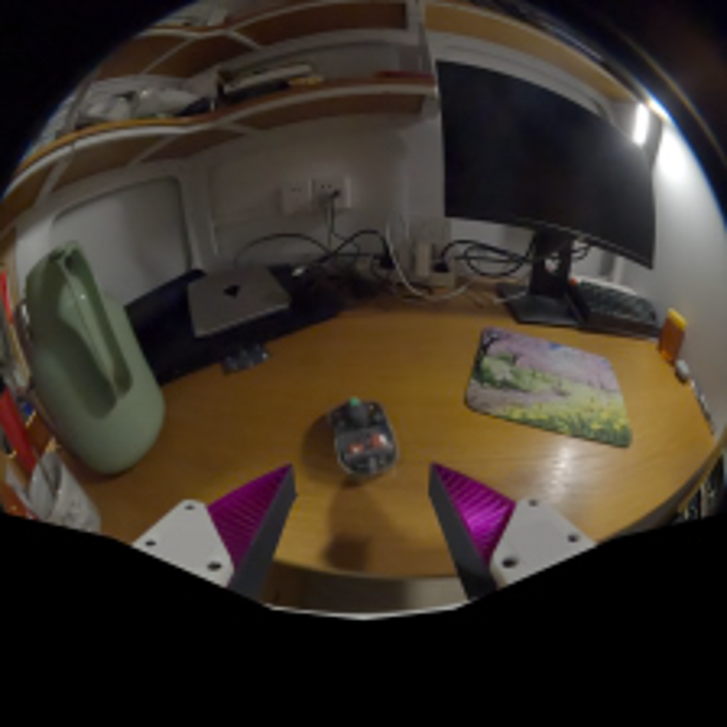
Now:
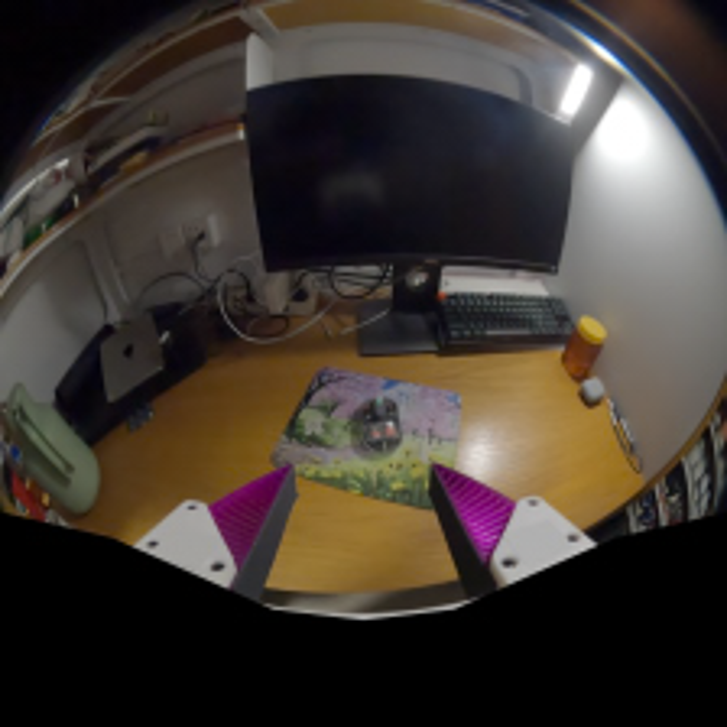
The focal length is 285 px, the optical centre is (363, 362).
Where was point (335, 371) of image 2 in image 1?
[502, 331]
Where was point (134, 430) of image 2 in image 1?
[236, 372]
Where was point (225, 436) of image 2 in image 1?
[394, 379]
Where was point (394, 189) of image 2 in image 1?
[557, 171]
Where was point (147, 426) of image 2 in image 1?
[261, 368]
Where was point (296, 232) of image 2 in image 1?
[482, 184]
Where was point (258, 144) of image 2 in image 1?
[451, 103]
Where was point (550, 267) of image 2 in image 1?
[647, 262]
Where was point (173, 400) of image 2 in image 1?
[302, 344]
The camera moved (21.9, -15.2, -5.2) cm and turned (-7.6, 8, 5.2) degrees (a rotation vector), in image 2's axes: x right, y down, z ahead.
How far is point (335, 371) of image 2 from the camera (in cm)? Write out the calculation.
In image 1: (502, 331)
Lens distortion: too large to triangulate
Estimated depth ≈ 52.5 cm
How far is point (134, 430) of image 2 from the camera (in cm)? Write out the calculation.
In image 1: (236, 372)
Lens distortion: too large to triangulate
Estimated depth ≈ 41.4 cm
